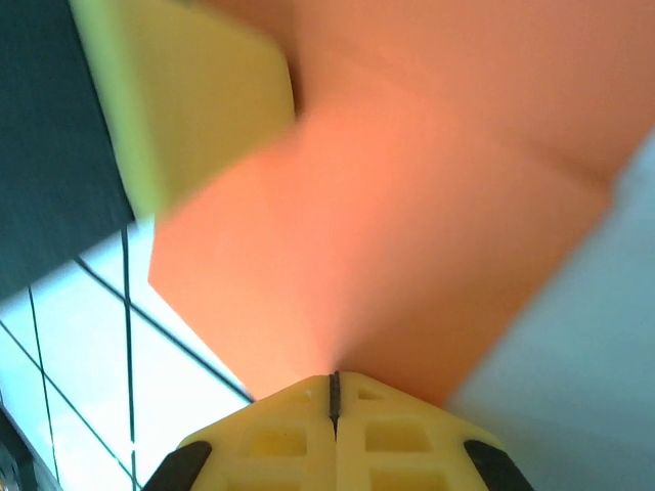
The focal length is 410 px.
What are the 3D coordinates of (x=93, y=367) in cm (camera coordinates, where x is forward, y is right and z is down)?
(19.0, -11.1, 5.6)

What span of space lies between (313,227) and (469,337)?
0.04 meters

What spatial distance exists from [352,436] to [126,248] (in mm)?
112

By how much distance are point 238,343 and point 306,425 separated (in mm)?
51

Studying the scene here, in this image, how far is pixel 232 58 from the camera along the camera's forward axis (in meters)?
0.07

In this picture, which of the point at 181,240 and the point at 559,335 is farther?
the point at 181,240

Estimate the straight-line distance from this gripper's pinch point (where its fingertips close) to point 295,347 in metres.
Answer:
0.02

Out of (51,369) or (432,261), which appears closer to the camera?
(432,261)

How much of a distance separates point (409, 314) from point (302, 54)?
0.184 ft

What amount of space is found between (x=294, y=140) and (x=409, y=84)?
0.092 feet

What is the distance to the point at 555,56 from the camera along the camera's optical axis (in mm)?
56

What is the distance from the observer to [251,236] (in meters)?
0.10

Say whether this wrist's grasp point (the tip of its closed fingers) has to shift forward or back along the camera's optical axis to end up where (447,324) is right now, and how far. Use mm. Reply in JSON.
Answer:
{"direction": "back", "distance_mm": 17}

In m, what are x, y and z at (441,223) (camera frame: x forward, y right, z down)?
(0.072, 0.020, -0.005)

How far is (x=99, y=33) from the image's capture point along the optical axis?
51mm

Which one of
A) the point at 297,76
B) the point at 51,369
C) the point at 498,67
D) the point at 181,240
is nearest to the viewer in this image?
the point at 498,67

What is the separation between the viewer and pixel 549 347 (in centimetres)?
6.6

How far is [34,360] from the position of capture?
0.807ft

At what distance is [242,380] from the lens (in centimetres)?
12.0

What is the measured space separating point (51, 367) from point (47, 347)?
0.043ft

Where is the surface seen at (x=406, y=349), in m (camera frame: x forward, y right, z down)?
(0.083, 0.016, 0.020)

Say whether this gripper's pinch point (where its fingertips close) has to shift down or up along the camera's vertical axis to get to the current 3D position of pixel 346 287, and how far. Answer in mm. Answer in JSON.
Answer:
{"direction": "up", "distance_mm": 26}

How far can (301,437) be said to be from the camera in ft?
0.23

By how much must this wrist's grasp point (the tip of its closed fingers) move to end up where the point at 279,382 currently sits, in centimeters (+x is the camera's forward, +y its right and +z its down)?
(1.6, -1.5, 0.1)

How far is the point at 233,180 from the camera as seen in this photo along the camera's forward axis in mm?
101

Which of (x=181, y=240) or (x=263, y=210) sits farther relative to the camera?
(x=181, y=240)

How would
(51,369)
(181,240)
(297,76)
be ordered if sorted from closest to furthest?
(297,76) → (181,240) → (51,369)
